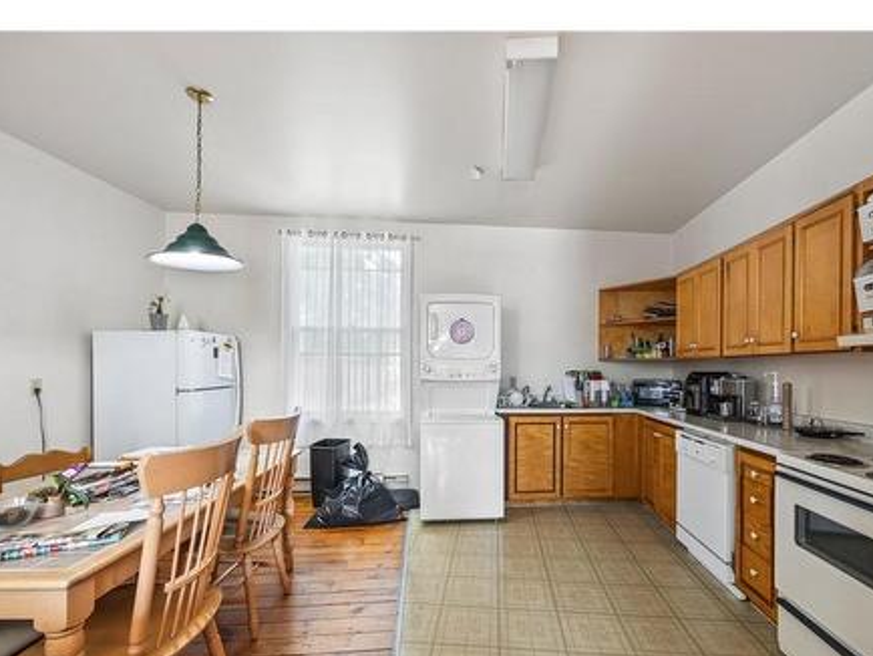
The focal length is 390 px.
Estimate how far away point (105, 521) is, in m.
1.307
